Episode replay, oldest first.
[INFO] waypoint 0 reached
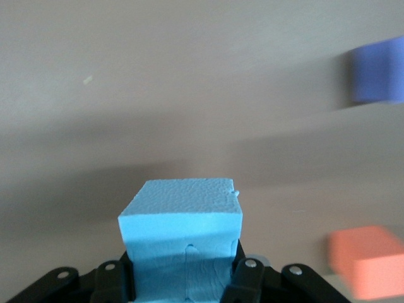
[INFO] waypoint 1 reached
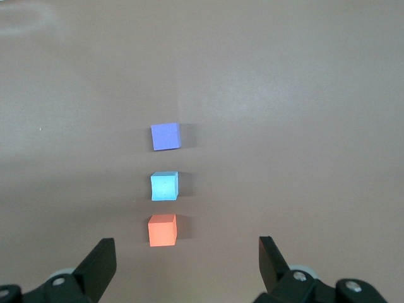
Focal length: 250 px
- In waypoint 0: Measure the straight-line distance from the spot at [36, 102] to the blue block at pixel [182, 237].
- 10in
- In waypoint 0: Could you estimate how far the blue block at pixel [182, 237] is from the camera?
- 4in
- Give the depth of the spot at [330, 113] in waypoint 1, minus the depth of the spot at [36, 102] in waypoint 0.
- 14in
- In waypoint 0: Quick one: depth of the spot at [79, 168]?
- 12in
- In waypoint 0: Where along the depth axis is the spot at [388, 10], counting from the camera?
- 10in
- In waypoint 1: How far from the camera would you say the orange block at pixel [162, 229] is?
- 24in
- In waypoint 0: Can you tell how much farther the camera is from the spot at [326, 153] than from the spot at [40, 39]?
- 2in
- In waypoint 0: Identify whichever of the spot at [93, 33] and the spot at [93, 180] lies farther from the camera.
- The spot at [93, 180]
